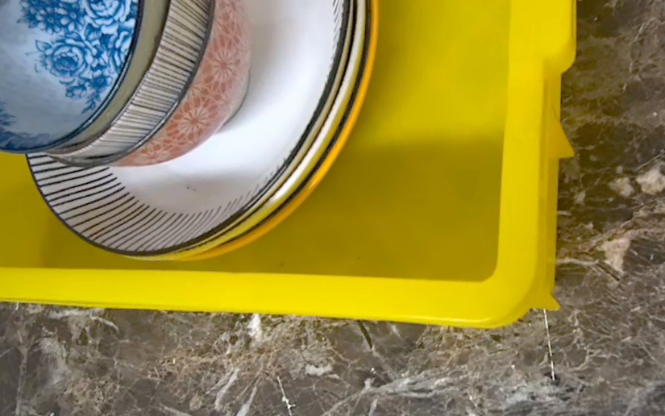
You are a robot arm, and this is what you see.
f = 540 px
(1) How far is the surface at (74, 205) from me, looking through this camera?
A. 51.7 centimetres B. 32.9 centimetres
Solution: B.
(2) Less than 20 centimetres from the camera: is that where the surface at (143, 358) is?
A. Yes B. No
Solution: B.
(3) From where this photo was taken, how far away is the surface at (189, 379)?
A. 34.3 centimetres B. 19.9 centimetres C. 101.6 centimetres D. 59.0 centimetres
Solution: A.
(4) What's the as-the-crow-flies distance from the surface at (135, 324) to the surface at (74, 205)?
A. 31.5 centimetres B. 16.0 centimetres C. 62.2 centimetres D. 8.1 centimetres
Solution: D.
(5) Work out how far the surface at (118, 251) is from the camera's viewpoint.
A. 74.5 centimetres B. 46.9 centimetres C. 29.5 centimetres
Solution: C.
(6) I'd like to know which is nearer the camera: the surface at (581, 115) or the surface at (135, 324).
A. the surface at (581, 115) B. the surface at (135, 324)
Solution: A.
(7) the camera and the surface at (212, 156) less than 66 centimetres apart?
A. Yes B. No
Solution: A.
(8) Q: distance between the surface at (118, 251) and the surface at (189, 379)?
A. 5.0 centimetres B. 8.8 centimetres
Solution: B.
